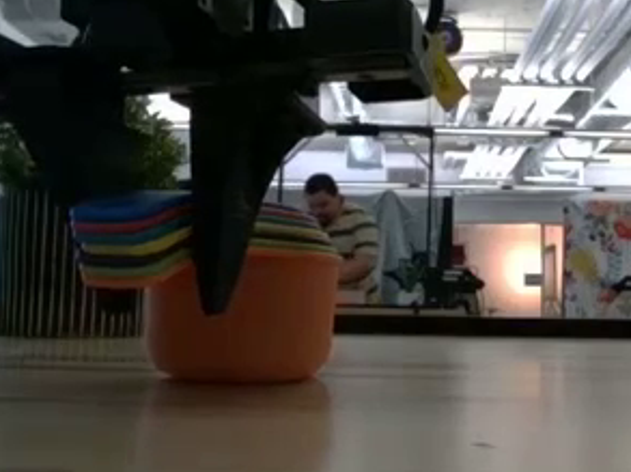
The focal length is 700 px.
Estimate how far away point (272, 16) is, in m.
0.270
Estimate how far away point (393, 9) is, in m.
0.203
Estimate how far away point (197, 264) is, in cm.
23.1
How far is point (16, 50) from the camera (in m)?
0.235
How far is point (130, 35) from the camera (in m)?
0.254
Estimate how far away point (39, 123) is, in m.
0.228
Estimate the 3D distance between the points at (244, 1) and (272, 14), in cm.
2.5
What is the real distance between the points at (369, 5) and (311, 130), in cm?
6.4
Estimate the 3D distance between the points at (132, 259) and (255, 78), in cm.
8.1
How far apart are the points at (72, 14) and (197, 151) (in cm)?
6.3
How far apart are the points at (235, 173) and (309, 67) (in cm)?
4.3
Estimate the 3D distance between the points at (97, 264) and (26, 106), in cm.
5.6
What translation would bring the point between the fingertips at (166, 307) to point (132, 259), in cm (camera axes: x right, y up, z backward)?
-1.5, 1.6, -0.8
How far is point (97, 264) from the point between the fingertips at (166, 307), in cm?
2.7
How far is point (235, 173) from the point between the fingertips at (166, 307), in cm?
5.5
